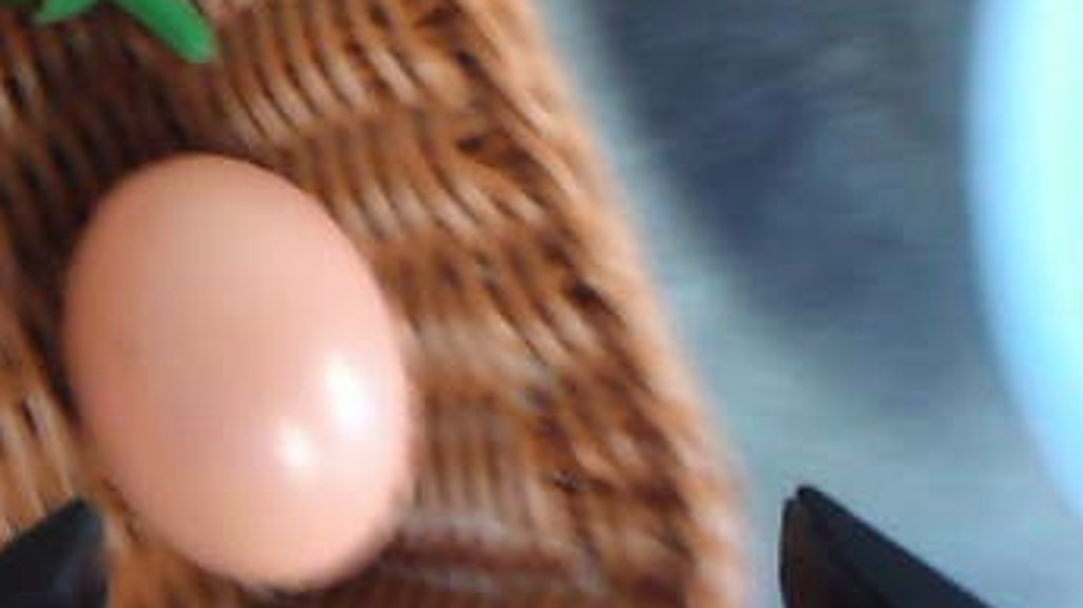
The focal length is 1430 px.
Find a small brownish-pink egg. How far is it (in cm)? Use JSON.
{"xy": [231, 344], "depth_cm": 18.6}
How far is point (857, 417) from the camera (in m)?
0.306
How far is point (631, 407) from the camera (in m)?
0.205
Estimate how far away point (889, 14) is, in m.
0.330
